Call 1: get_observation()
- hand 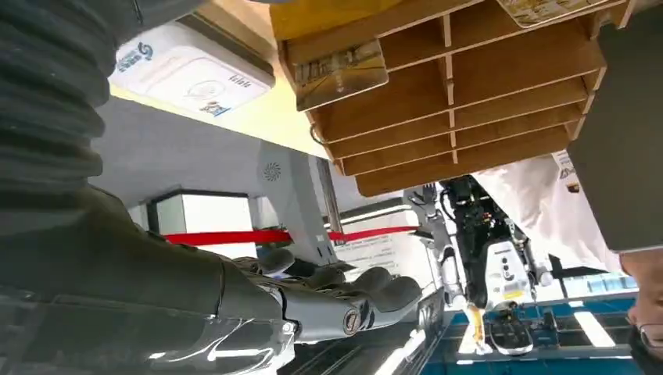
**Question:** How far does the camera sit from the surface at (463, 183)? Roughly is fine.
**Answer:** 83 inches

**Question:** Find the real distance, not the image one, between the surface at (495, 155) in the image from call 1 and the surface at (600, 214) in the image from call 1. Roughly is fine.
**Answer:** 4 inches

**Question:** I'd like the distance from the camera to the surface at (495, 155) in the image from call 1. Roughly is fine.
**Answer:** 12 inches

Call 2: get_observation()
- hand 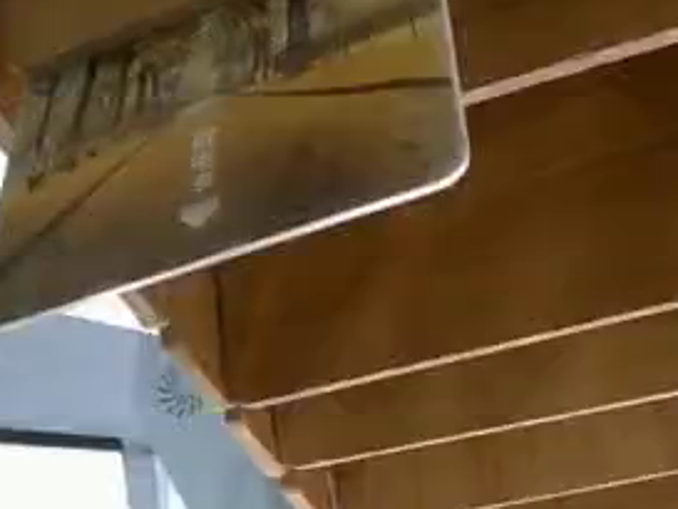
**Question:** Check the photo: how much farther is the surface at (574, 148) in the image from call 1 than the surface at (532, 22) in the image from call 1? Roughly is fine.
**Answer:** 5 inches

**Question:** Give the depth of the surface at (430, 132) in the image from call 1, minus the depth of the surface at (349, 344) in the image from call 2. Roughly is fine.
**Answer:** 4 inches

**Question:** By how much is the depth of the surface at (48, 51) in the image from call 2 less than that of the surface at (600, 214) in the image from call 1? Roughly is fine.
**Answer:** 6 inches

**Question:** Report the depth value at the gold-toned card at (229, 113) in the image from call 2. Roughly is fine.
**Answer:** 5 inches

